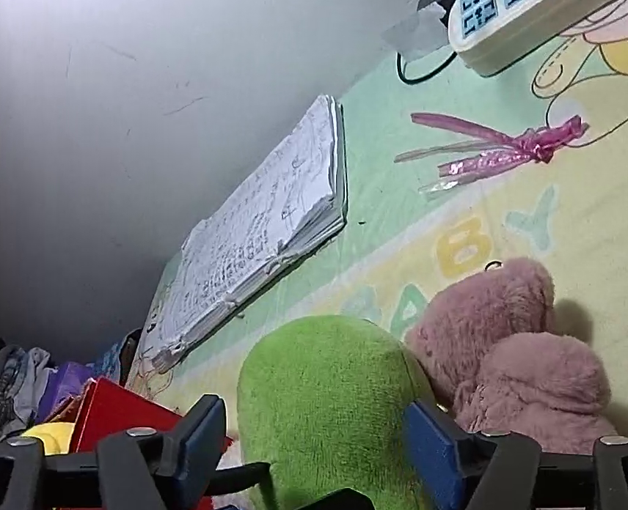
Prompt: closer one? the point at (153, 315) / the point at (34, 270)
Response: the point at (153, 315)

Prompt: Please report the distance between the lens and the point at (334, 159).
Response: roughly 48.4 cm

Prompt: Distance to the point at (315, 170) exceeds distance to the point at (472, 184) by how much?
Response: roughly 16.4 cm

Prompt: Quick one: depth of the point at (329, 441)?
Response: roughly 16.4 cm

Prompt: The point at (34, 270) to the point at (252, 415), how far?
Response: roughly 82.2 cm

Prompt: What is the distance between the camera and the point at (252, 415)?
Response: roughly 18.5 cm

